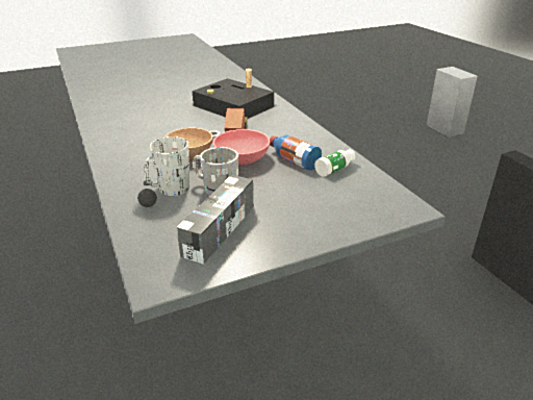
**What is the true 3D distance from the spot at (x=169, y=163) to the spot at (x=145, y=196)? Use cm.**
9

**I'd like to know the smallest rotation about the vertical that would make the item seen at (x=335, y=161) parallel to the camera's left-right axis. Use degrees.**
39

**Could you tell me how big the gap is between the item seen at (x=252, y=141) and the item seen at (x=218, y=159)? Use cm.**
4

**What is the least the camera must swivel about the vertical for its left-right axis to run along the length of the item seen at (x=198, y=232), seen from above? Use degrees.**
65

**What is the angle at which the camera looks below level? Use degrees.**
33

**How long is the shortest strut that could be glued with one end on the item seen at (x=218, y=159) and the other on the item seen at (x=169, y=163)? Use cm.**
1

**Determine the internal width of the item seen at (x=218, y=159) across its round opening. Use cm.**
8

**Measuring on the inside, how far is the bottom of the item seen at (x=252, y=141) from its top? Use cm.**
5

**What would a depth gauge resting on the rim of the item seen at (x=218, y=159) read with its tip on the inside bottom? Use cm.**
9

